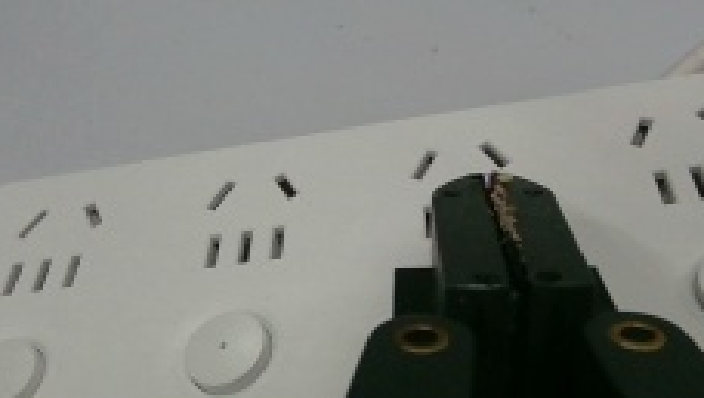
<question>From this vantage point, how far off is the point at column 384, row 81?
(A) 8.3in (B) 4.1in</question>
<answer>A</answer>
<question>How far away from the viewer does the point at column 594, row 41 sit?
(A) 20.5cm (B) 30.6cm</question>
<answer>A</answer>
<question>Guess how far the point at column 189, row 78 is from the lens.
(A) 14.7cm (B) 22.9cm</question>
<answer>B</answer>
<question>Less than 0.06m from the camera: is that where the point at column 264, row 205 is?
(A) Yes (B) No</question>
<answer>B</answer>
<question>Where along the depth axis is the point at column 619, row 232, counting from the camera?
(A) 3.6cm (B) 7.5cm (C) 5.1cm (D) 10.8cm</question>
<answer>D</answer>
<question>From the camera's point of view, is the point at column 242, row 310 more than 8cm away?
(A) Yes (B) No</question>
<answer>A</answer>
